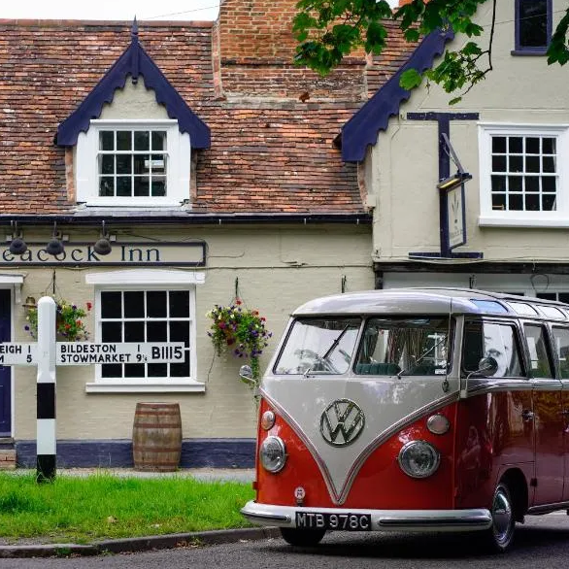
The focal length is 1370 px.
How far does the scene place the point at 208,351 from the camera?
21.1 metres

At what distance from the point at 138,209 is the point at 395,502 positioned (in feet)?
35.6

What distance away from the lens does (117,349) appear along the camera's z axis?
14.0 metres

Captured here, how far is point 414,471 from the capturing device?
11201 mm

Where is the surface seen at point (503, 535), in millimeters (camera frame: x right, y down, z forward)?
(1878, 2153, 11738)

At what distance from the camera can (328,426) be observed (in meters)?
11.6

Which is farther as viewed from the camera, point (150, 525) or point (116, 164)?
point (116, 164)

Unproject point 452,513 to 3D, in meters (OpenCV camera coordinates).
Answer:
(1.36, 1.85, 11.05)

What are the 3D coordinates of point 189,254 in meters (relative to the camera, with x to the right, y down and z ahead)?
(-1.46, -0.46, 21.13)

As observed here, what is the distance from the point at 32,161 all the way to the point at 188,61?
3.65m

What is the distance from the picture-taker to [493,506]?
11.5 meters

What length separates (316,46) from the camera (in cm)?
1254

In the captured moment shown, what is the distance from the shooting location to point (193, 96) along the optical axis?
23.0m

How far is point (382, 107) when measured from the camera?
21.6m

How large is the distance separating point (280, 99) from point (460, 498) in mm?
13129

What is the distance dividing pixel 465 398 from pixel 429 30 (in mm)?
3200

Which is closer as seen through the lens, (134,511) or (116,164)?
(134,511)

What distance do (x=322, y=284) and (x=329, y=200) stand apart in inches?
53.7

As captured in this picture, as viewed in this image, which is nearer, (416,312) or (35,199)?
(416,312)

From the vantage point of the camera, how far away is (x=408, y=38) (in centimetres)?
1223

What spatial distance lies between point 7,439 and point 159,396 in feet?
7.79
